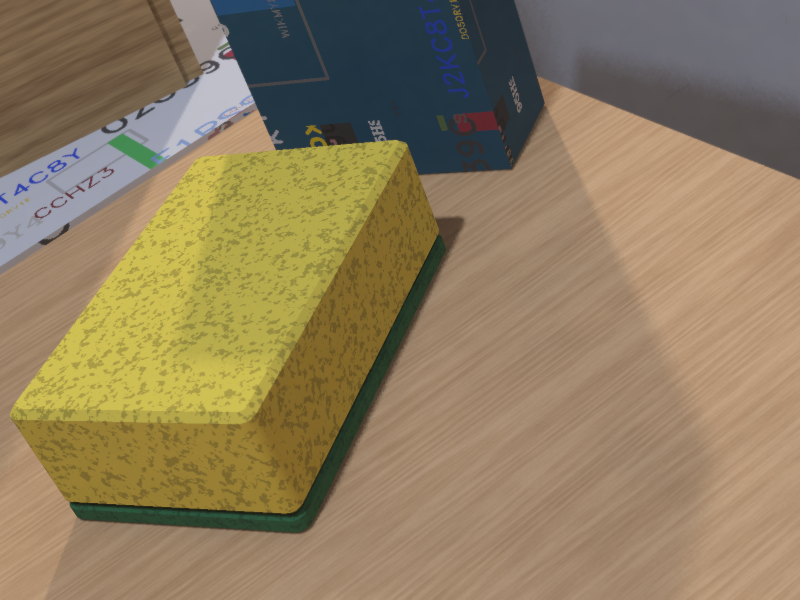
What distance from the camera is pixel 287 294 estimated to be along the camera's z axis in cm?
35.0

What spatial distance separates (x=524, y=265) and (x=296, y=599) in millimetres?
125

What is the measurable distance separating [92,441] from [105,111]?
243mm

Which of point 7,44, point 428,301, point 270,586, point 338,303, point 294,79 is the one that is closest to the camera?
point 270,586

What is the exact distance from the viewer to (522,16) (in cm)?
120.6

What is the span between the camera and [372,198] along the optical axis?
1.231 feet

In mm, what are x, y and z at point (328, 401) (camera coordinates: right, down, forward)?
(-18, 26, 349)

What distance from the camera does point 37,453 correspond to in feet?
1.17

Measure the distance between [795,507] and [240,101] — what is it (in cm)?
30.6

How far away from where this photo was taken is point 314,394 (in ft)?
1.12

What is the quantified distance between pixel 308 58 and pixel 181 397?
0.15 metres

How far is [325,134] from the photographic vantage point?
0.46 metres

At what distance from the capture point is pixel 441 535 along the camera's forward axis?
325mm

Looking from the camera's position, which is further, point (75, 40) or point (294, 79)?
point (75, 40)

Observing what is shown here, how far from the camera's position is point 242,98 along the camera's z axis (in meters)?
0.54

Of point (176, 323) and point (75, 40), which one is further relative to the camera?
point (75, 40)

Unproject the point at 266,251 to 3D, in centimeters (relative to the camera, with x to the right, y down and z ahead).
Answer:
(-3.6, -1.3, 36.9)
